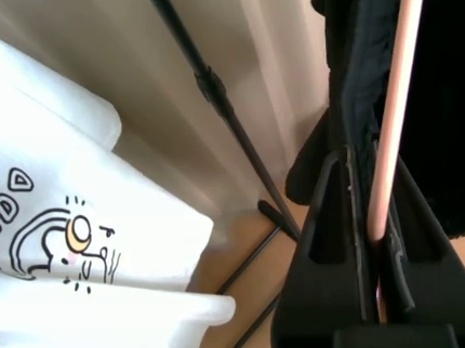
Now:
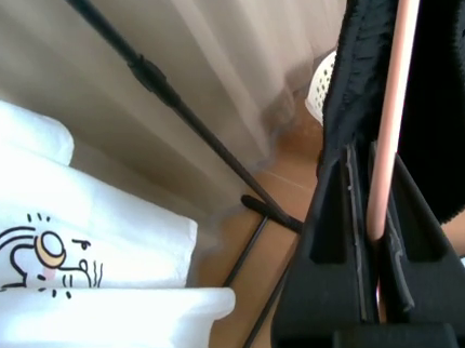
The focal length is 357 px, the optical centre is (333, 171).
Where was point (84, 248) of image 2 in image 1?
[108, 235]
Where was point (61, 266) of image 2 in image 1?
[84, 251]
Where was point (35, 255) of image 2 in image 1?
[64, 238]
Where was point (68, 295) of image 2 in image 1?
[88, 290]
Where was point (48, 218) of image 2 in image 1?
[83, 202]
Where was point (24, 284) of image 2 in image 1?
[48, 267]
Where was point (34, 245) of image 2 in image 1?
[65, 228]
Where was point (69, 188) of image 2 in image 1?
[107, 174]
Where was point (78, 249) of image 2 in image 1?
[102, 236]
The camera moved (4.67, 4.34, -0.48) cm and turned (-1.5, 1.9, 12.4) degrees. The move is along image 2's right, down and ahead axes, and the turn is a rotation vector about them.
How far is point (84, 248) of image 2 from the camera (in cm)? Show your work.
In image 1: (108, 235)
Lens distortion: small
Corrected for the turn = (108, 235) rotated by (1.5, -1.9, -12.4) degrees = (111, 275)
Disparity in x = 111 - 84 = 27 px
Pixels from centre = 111 - 333 = -222 px
Depth = (focal length × move right - pixels from centre × move ahead) / disparity = (357 × 4.67 - (-222) × (-0.48)) / 27 = (1667.19 - 106.56) / 27 = 1560.63 / 27 = 57.8 cm
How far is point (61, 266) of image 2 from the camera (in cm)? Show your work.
In image 1: (84, 251)
Lens distortion: small
Corrected for the turn = (84, 251) rotated by (1.5, -1.9, -12.4) degrees = (91, 297)
Disparity in y = 297 - 266 = 31 px
Pixels from centre = 297 - 171 = 126 px
Depth = (focal length × move down - pixels from centre × move ahead) / disparity = (357 × 4.34 - 126 × (-0.48)) / 31 = (1549.38 - (-60.48)) / 31 = 1609.86 / 31 = 51.9 cm
